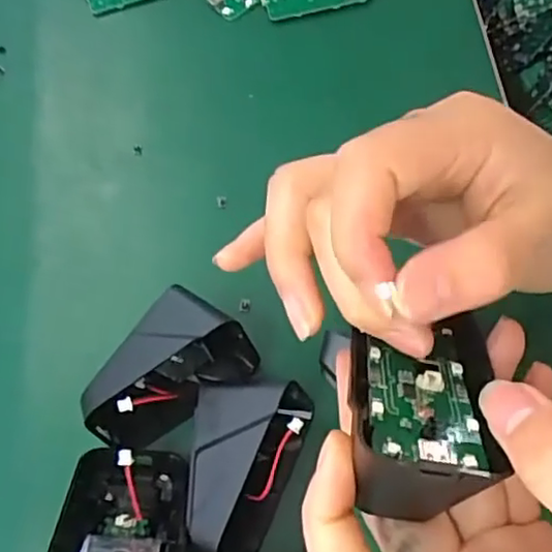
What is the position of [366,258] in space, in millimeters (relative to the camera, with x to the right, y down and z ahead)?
(24, -4, 175)

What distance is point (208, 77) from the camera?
36.3 centimetres

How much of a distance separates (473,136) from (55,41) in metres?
0.273

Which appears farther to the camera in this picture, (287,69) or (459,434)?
(287,69)

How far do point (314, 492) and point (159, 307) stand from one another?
12.5cm

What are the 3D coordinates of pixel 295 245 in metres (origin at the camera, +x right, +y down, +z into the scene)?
(0.006, -0.009, 0.204)

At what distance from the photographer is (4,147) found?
0.352 meters

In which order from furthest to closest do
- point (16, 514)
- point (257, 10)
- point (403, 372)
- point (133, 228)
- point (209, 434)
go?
point (257, 10) → point (133, 228) → point (16, 514) → point (209, 434) → point (403, 372)

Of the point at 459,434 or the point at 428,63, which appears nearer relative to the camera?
the point at 459,434

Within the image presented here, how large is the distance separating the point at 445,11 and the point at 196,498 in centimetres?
28.8

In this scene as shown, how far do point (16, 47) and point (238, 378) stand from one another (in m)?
0.228

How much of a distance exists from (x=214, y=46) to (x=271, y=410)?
21.5 centimetres

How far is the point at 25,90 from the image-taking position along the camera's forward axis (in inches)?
14.28

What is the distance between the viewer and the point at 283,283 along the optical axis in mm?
205

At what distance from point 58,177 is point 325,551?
24.2cm

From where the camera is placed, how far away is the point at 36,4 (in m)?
0.394

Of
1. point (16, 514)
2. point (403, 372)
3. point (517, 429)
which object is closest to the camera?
point (517, 429)

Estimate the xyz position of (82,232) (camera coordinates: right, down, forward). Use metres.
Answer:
(-0.095, -0.022, 0.338)

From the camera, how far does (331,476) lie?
181 millimetres

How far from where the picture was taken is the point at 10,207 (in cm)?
34.1

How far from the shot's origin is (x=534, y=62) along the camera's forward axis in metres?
0.756

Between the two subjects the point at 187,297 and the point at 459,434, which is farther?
the point at 187,297

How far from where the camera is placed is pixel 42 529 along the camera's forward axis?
0.991ft
